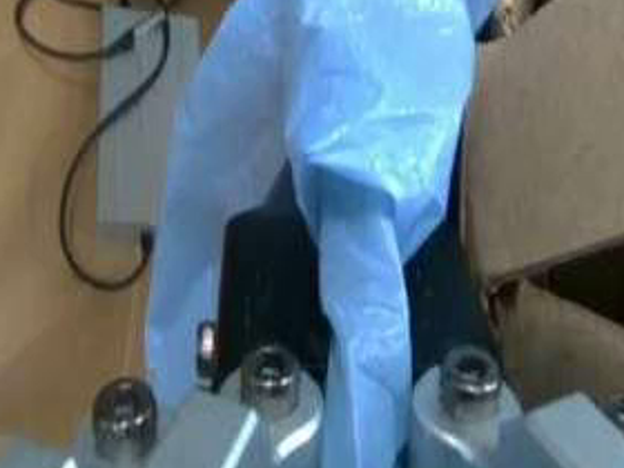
<question>Please identify which of the spot at (92, 94) and the spot at (16, 351) is nearest the camera.</question>
<answer>The spot at (16, 351).</answer>
<question>Estimate depth: the spot at (123, 268).</question>
<answer>34.5 inches.</answer>
<question>Where along the depth axis is the spot at (103, 174), counting from the camera?</question>
<answer>34.4 inches.</answer>
<question>I'd like the distance from the camera to the spot at (41, 386).</question>
<answer>31.4 inches.</answer>
<question>Estimate how far from the lens the spot at (39, 333) is.</question>
<answer>32.2 inches.</answer>
<question>Say the depth of the spot at (67, 179).</question>
<answer>35.1 inches.</answer>
